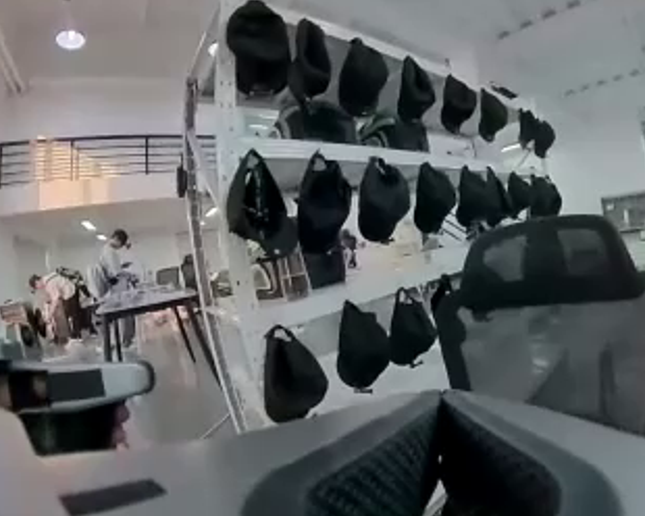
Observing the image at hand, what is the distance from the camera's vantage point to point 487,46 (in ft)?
7.909

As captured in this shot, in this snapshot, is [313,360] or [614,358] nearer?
[614,358]

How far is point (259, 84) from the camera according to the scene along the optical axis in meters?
0.808

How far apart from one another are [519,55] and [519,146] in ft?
5.974

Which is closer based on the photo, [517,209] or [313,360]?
[313,360]

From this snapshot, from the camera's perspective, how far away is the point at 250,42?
74.9 cm

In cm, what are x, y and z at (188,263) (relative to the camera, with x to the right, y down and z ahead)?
(-249.0, 10.9, 607.6)

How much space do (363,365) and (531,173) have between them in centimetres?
155.3

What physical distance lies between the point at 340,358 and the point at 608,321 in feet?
2.240

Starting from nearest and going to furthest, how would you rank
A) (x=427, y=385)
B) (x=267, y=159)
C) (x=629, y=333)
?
1. (x=629, y=333)
2. (x=267, y=159)
3. (x=427, y=385)

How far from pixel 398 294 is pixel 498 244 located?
47.2 centimetres

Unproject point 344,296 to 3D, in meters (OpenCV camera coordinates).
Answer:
(0.060, 0.112, 0.926)

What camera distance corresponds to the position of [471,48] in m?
2.304

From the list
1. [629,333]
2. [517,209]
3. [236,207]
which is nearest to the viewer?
[629,333]

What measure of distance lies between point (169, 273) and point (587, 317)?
6591 mm

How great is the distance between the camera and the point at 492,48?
2.443 metres

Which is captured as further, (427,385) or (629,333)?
(427,385)

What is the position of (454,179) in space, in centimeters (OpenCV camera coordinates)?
(53.9, -33.3, 121.1)

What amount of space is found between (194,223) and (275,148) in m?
0.619

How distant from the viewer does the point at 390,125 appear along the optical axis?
125.6cm

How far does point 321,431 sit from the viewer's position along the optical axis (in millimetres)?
86

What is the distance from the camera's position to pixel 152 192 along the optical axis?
597.8 cm

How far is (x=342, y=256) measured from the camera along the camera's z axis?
117.2 cm
